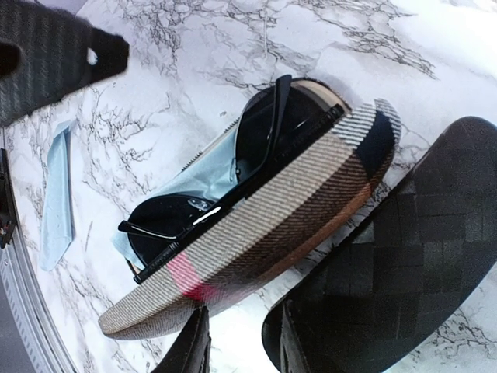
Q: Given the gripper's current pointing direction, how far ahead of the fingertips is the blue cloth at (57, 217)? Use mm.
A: 133 millimeters.
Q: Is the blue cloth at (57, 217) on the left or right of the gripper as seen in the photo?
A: Left.
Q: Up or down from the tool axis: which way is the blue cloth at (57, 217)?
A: Down.
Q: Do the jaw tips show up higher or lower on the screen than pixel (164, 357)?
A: Higher.
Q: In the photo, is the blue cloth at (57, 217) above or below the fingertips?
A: Above.
